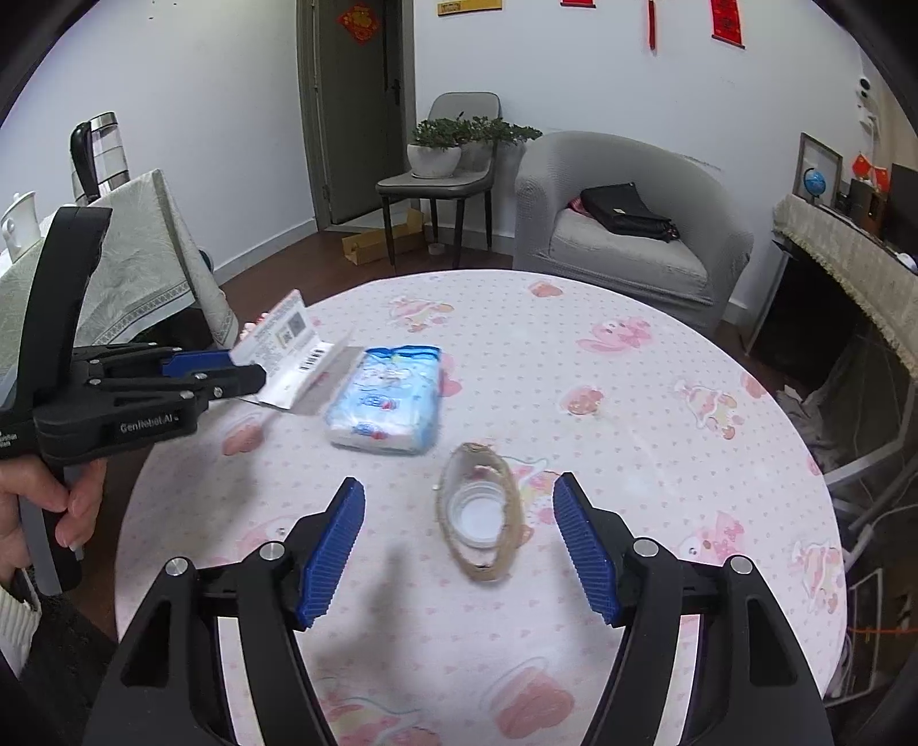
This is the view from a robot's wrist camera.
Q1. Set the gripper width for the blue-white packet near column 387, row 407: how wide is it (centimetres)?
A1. Probably around 5.8 centimetres.

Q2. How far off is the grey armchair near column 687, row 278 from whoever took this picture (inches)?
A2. About 31.5 inches from the camera.

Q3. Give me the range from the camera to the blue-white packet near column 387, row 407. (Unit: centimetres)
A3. 18.4 centimetres or so.

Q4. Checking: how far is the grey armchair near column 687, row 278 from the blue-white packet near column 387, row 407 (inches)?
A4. I'd say 38.0 inches.

